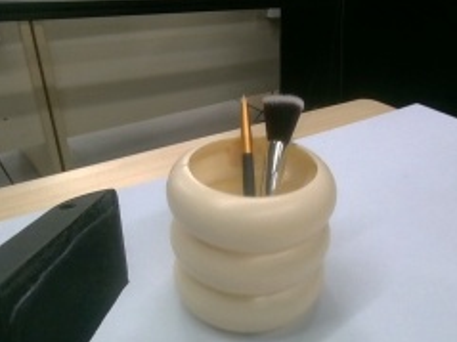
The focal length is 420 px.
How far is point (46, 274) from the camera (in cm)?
6.5
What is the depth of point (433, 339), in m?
0.27
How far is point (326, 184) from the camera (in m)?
0.24
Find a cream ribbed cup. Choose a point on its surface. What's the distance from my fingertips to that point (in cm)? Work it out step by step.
Where the fingertips would meet: pixel (316, 203), depth ~ 11.4 cm
Cream ribbed cup: pixel (249, 239), depth ~ 21.8 cm
Forward = object depth - fingertip depth = 21.8 - 11.4 = 10.4 cm
Right of the fingertips ~ -2.6 cm
Down from the fingertips ~ 2.6 cm
Straight-line distance = sqrt(forward**2 + right**2 + down**2) = sqrt(10.4**2 + (-2.6)**2 + 2.6**2) = 11.0 cm
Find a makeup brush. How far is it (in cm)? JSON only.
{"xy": [282, 104], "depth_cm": 26.7}
